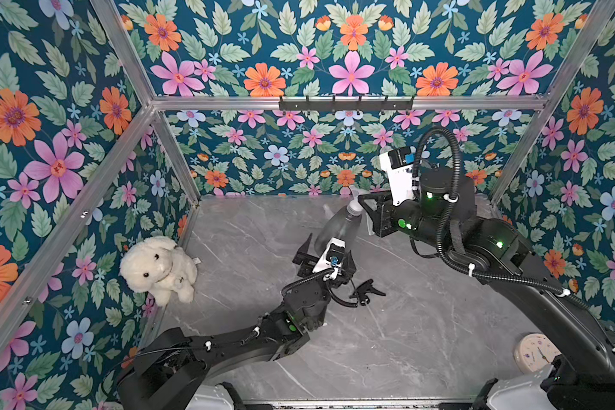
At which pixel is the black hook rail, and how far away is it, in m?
(386, 105), 0.936 m
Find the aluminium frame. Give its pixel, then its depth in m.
(22, 286), 0.551 m
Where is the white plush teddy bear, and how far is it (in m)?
(156, 265), 0.835 m
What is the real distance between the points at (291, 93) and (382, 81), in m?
0.27
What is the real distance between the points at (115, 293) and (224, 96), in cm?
63.3
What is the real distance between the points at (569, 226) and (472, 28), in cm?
61.1
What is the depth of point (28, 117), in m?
0.60
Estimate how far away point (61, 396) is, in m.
0.67
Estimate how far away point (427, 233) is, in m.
0.48
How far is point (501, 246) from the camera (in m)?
0.42
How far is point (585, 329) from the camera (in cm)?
39.9
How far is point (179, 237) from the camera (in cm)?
116.5
